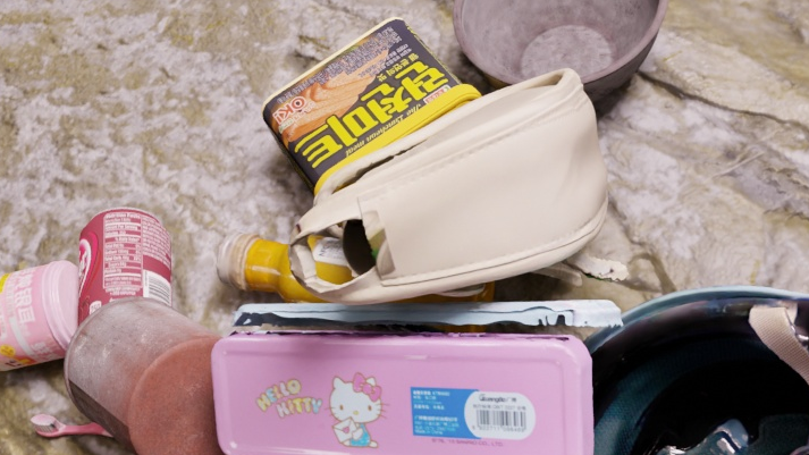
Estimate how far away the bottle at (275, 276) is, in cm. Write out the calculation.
Opposite edges: (216, 251), (489, 300)
Physical size ≈ 18.5 cm
Size in pixels = √((489 - 216)² + (300 - 251)²) = 277 px
Focal length ≈ 1040 px
Distance = focal length × physical size / size in pixels = 1040 × 18.5 / 277 = 69.5 cm
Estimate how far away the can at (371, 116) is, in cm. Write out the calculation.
Opposite edges: (281, 150), (435, 57)
Physical size ≈ 12.6 cm
Size in pixels = √((435 - 281)² + (150 - 57)²) = 180 px
Distance = focal length × physical size / size in pixels = 1040 × 12.6 / 180 = 72.8 cm
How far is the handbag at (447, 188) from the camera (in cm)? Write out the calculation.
Opposite edges: (290, 256), (602, 151)
Physical size ≈ 18.9 cm
Size in pixels = √((602 - 290)² + (256 - 151)²) = 329 px
Distance = focal length × physical size / size in pixels = 1040 × 18.9 / 329 = 59.7 cm
